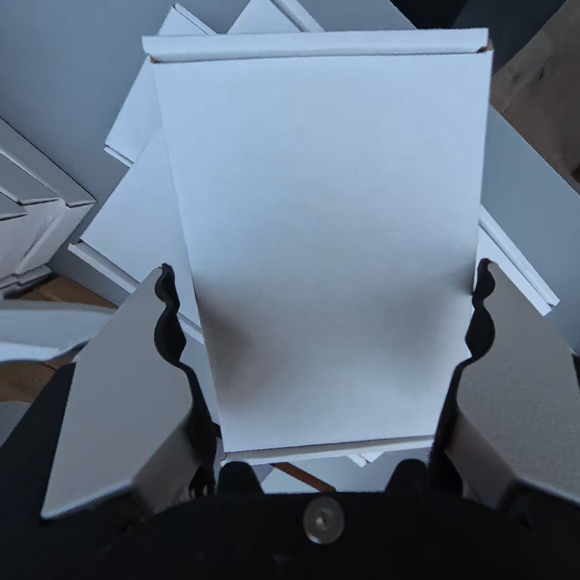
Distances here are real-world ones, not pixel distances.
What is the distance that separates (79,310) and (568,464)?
138 mm

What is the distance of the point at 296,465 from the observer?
1.882ft

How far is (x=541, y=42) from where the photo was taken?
3.091ft

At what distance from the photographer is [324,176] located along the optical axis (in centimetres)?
11.1

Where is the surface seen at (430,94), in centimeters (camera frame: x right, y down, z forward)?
(4.4, -6.2, 10.1)

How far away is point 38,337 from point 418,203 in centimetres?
12.8

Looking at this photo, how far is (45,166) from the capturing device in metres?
0.410

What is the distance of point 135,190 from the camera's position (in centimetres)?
17.4

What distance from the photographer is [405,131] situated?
0.105 meters

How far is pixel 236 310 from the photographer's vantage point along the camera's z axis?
5.06 inches

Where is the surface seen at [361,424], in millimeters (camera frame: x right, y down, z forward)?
(31, 57, 144)

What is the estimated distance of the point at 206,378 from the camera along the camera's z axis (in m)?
0.522

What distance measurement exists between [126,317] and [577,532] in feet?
0.359

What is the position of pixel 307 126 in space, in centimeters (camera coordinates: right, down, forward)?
(0.6, -5.2, 10.6)

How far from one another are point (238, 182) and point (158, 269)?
0.042 m

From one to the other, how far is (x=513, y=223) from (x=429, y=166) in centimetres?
40.3

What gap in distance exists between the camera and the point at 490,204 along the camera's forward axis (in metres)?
0.413
